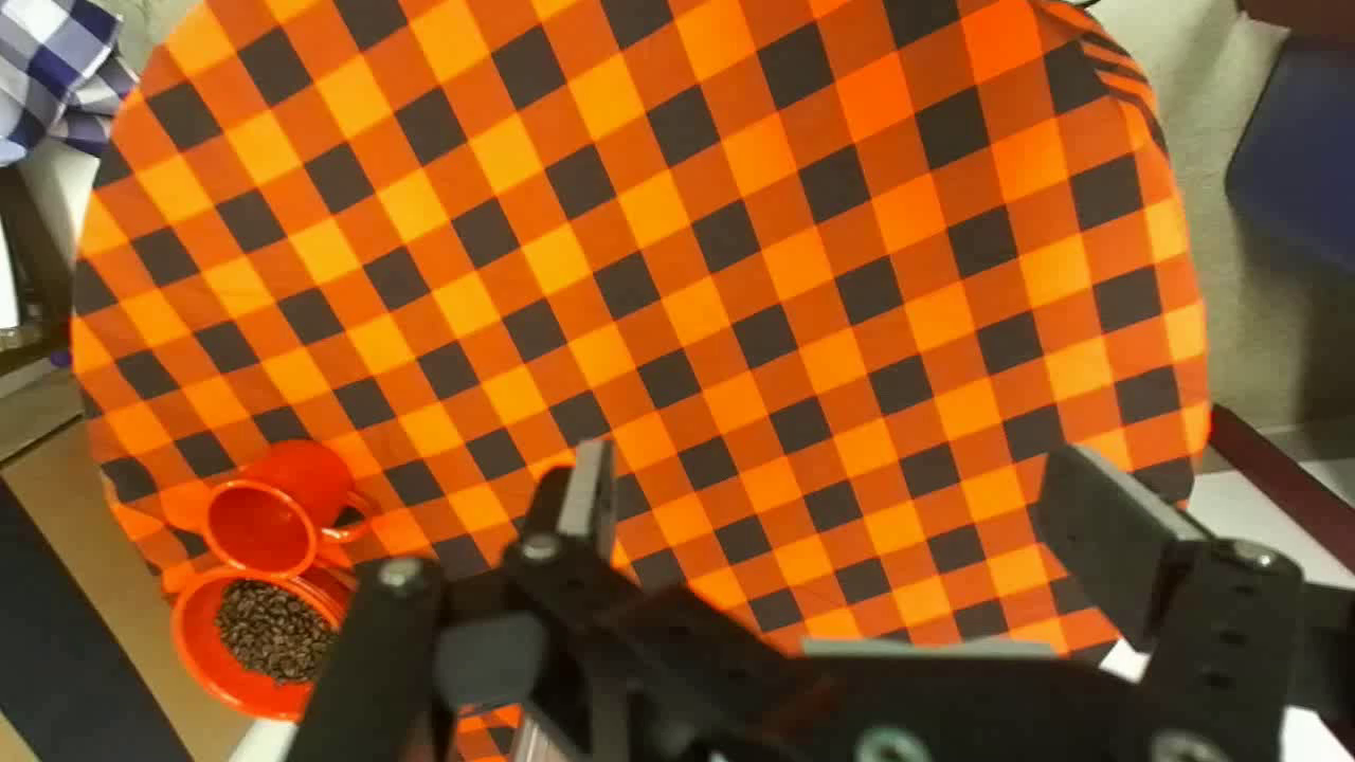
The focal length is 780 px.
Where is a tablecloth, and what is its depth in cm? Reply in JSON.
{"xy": [657, 307], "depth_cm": 57.0}
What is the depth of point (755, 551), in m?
0.656
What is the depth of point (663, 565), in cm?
67.1
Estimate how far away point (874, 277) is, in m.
0.546
